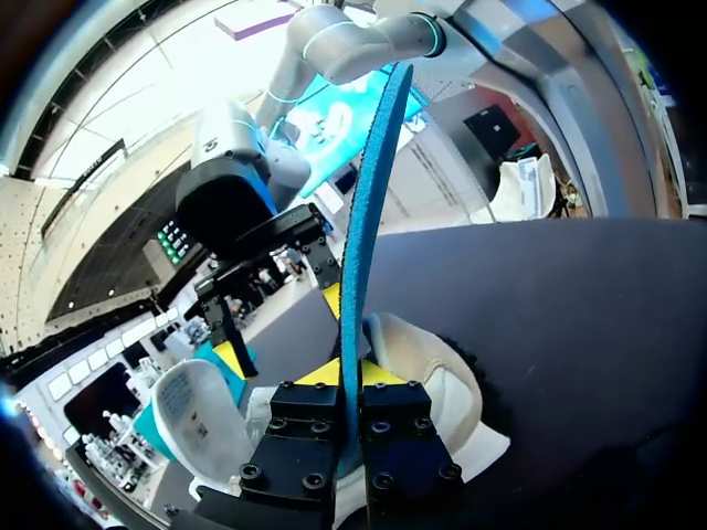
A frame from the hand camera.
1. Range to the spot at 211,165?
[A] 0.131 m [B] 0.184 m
A
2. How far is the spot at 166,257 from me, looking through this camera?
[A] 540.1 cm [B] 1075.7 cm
A
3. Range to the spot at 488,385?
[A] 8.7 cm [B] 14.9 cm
B
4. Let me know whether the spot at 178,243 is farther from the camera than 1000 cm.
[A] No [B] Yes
A
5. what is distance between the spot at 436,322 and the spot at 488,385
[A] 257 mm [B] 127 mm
B
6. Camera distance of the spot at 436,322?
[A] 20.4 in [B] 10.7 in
B
